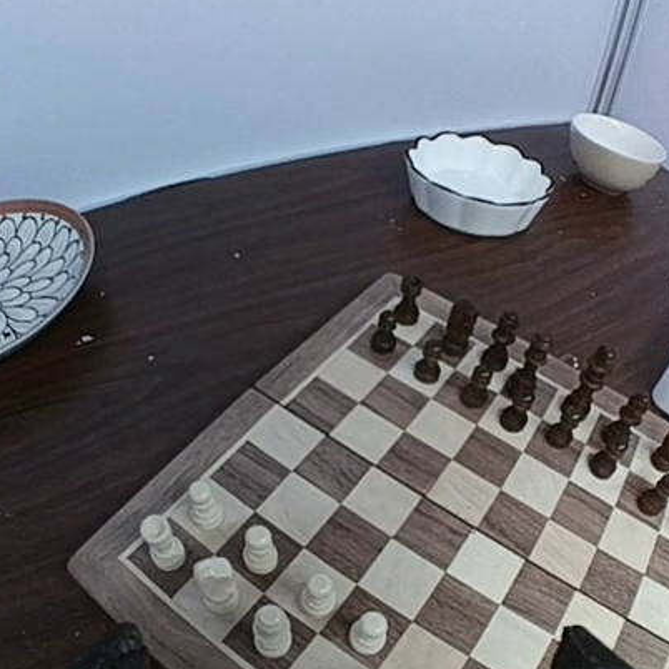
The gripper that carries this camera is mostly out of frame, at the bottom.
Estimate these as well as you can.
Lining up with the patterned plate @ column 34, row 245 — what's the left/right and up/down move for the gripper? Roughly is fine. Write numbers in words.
left: eleven inches, then up: one inch

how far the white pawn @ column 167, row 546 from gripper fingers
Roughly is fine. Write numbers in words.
six inches

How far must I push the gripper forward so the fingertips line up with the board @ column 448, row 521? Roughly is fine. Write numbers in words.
six inches

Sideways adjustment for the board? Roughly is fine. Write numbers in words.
right: two inches

